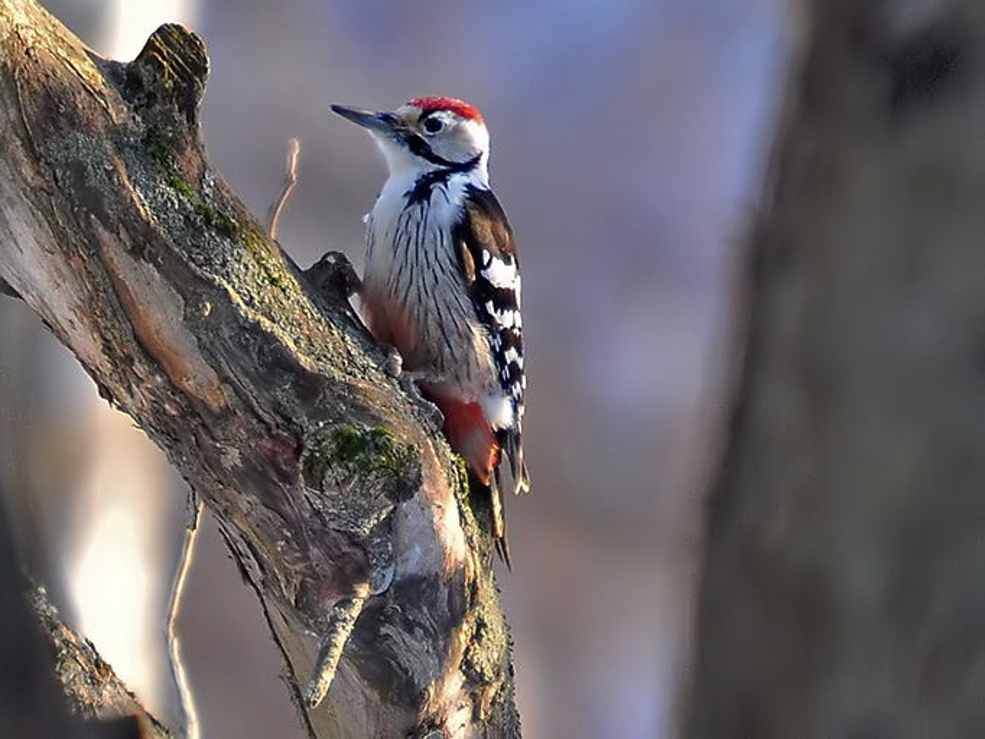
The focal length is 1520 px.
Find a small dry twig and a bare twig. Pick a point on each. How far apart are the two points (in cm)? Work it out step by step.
Small dry twig: pixel (175, 615), depth ≈ 67.6 cm
Bare twig: pixel (285, 186), depth ≈ 66.0 cm
Gap across the image ≈ 19.5 cm
Depth gap = 67.6 - 66.0 = 1.6 cm
Total distance = √(gap across the image² + depth gap²) = √(19.5² + 1.6²) = 19.6 cm
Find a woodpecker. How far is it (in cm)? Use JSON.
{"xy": [448, 282], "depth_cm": 75.3}
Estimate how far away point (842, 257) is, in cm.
39.3
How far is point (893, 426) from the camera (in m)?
0.38
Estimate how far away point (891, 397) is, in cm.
38.3
